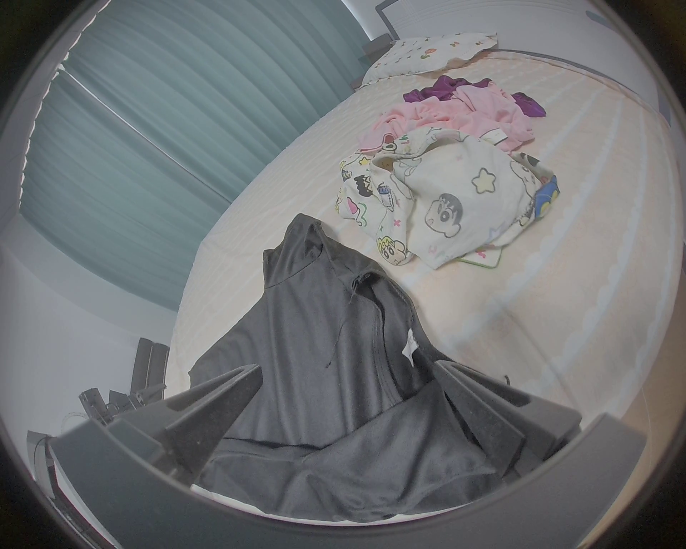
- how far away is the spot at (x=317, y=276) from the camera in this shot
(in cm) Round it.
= 27
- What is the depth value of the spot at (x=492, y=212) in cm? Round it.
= 12
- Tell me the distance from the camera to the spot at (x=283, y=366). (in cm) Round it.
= 23
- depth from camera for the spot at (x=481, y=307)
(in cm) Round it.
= 14
